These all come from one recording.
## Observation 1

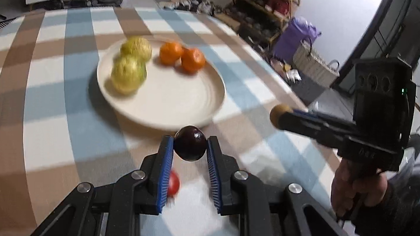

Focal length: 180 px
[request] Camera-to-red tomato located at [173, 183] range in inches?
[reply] 6.3
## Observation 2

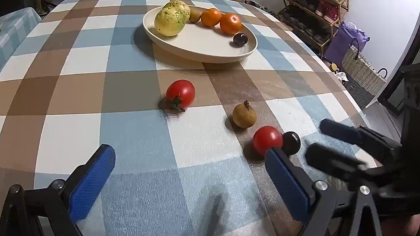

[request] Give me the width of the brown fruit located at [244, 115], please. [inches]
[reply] 1.0
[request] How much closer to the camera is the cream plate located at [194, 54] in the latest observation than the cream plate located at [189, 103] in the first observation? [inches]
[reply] 2.0
